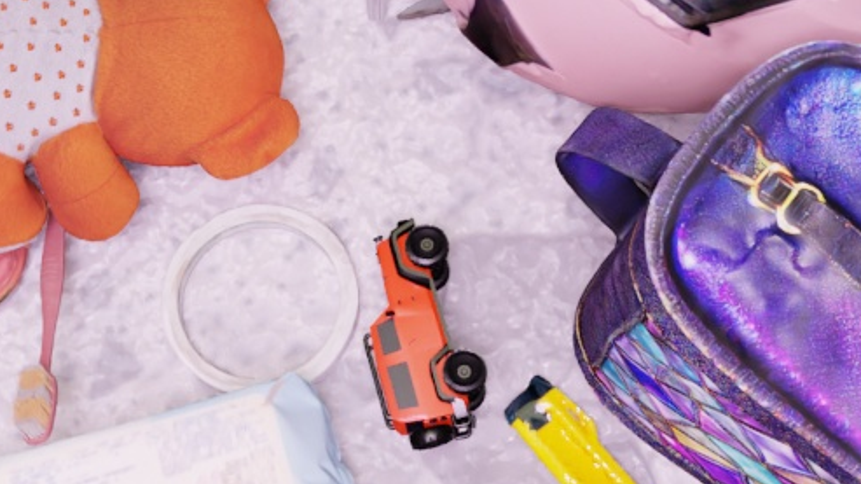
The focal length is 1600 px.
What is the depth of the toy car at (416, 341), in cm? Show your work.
Opposite edges: (397, 223), (463, 438)
Actual size ~ 10.0 cm
Size in pixels = sqrt((463 - 397)**2 + (438 - 223)**2) = 225 px
Distance = focal length * actual size / size in pixels = 1600 * 10.0 / 225 = 71.1 cm
